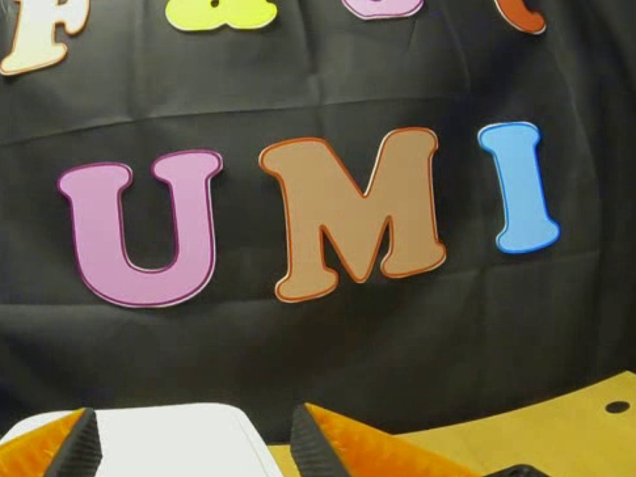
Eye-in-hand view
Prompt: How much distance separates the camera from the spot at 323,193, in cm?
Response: 67.1

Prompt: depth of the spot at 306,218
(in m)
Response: 0.667

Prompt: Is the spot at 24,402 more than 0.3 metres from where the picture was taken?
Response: Yep

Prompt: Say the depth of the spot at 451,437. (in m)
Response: 0.640

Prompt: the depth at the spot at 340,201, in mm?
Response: 679

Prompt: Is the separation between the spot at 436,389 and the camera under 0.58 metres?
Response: Nope

